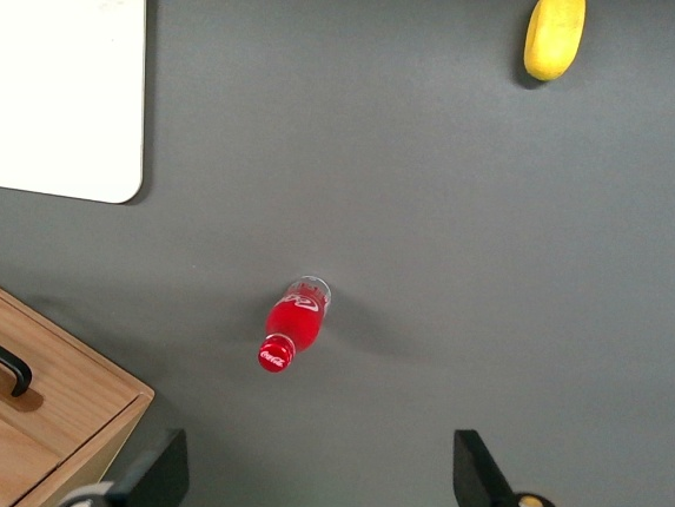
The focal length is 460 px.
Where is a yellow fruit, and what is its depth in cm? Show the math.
Position in the image: (555, 39)
Opposite edges: (525, 34), (580, 43)
Size in pixels = √((580 - 525)² + (43 - 34)²) = 56 px
Physical size ≈ 5.1 cm
Distance = focal length × physical size / size in pixels = 460 × 5.1 / 56 = 41.9 cm
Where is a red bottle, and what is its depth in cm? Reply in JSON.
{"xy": [291, 326], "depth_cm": 41.6}
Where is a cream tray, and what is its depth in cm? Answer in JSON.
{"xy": [45, 94], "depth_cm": 52.1}
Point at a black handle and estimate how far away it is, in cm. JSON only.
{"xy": [4, 356], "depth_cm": 46.0}
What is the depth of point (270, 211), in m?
0.54
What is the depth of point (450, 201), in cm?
52.0
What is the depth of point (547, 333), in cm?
54.9
